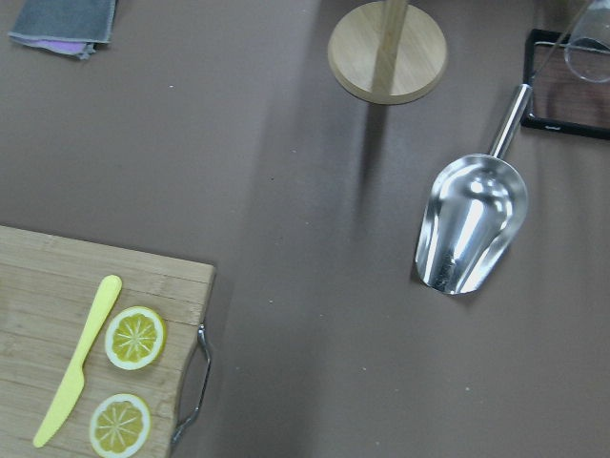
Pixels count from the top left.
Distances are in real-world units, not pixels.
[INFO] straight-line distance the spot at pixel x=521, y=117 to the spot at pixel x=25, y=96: 621 mm.
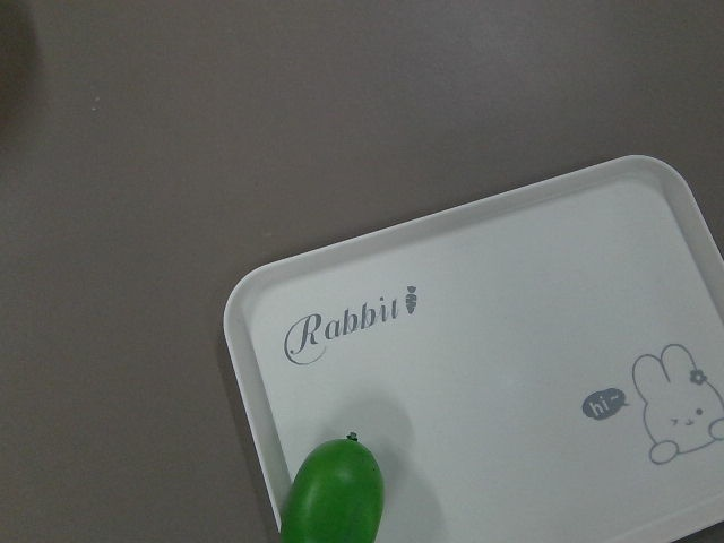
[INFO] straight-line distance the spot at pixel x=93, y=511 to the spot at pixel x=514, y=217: 303 mm.
